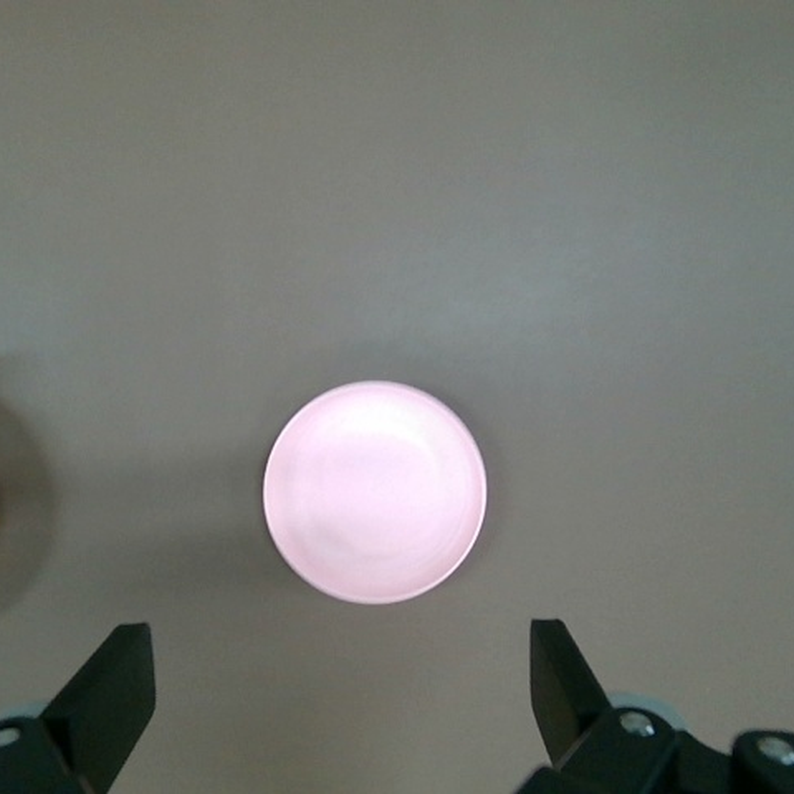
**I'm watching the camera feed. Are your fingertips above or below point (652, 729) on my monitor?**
above

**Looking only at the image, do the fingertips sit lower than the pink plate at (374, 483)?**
yes

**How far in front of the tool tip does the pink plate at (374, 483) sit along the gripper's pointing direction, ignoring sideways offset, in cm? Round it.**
42

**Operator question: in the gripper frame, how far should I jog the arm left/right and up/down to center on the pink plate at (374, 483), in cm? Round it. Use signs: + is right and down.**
[1, 7]

